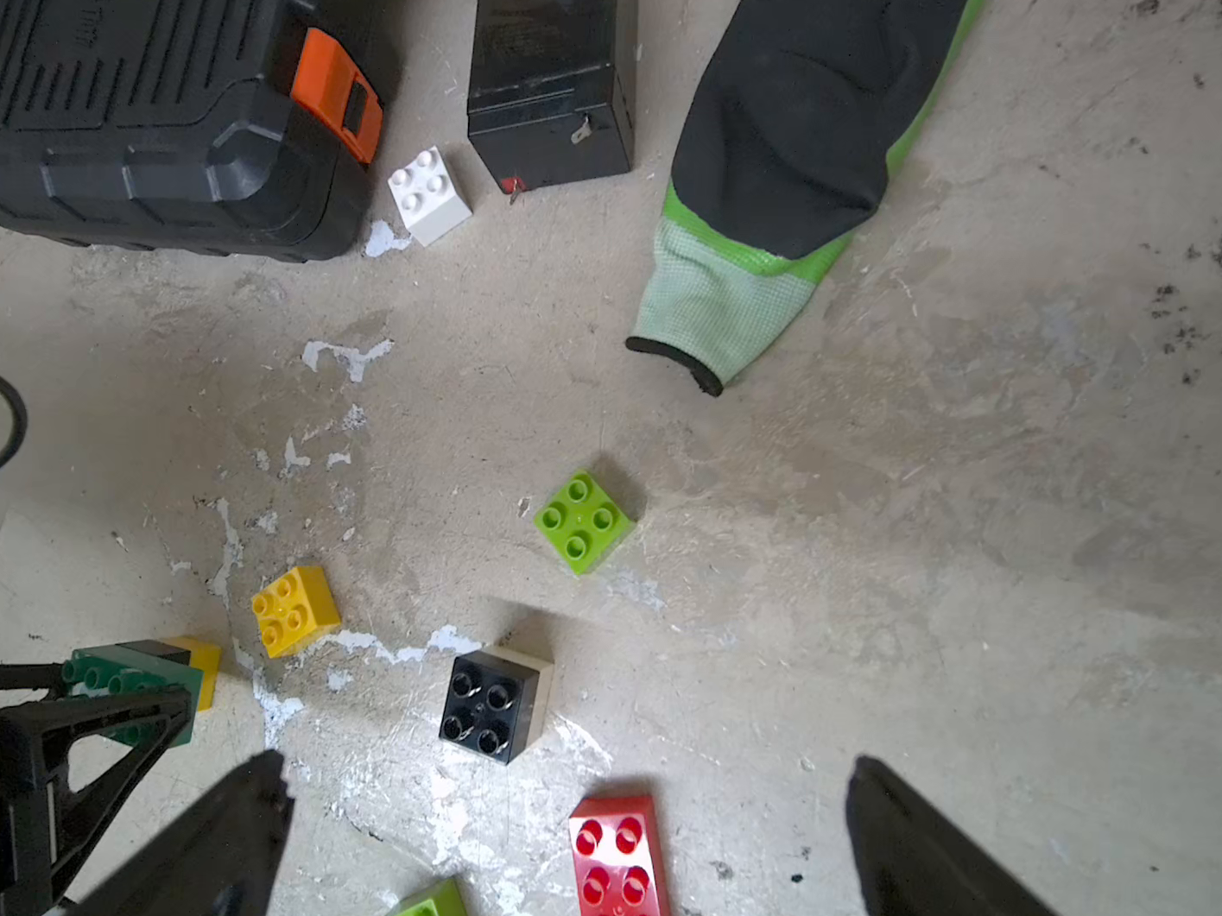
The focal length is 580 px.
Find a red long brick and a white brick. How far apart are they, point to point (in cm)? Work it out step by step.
Red long brick: at (623, 889), depth ≈ 22.2 cm
White brick: at (429, 194), depth ≈ 30.3 cm
Offset in the image plane ≈ 29.6 cm
Depth offset = 30.3 - 22.2 = 8.1 cm
Total distance = sqrt(offset in the image plane^2 + depth offset^2) = sqrt(29.6^2 + 8.1^2) = 30.7 cm
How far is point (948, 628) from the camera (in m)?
0.221
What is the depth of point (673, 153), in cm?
28.5
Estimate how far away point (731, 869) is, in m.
0.232
